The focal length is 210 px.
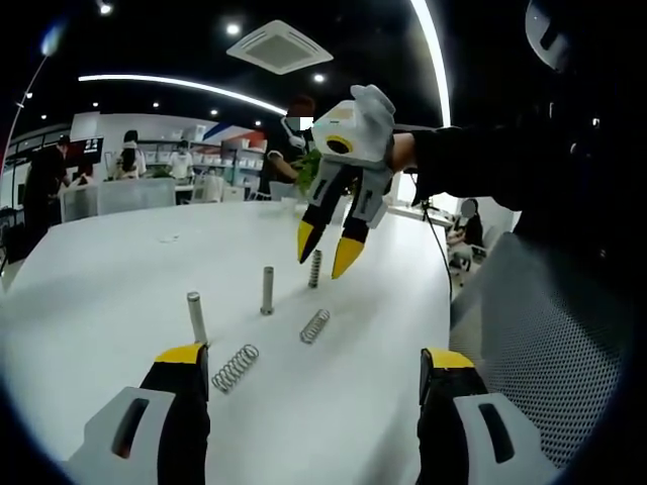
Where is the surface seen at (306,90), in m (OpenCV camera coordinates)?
(-0.255, -3.073, 3.267)

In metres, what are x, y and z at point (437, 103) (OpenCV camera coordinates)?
(2.101, -2.643, 2.741)

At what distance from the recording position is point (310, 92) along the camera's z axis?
3.343 metres

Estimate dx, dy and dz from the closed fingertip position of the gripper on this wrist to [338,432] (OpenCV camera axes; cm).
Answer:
(0.9, 7.1, -0.5)

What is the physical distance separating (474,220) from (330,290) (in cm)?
343.1

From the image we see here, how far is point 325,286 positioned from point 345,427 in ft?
0.765

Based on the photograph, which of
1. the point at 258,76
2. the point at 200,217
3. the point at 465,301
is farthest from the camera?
the point at 258,76

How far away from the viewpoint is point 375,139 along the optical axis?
176mm

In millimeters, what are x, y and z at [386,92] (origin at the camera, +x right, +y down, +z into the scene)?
(1185, -2822, 2919)

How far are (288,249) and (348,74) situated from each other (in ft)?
11.843

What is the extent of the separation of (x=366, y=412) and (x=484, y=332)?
0.181 meters

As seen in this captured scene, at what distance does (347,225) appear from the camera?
22.5cm

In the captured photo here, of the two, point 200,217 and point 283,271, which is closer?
point 283,271

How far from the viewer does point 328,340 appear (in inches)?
8.45

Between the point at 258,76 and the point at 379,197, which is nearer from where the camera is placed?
the point at 379,197

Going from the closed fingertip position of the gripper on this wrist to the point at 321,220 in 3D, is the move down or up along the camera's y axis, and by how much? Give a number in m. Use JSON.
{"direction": "up", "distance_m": 0.092}

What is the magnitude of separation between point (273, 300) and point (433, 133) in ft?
1.047

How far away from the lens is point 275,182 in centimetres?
153.7

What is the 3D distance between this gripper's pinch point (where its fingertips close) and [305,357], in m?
0.084

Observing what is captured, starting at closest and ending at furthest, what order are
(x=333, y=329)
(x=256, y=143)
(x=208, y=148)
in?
(x=333, y=329) → (x=208, y=148) → (x=256, y=143)

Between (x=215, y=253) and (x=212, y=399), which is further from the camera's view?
(x=215, y=253)

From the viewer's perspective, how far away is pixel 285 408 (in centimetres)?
12.7

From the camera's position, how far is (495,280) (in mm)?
235

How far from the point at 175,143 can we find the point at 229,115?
145.8 cm

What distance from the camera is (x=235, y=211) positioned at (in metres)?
0.909

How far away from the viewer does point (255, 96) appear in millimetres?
3445

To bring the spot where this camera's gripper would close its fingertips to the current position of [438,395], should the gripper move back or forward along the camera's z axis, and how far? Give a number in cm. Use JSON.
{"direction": "back", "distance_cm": 5.8}
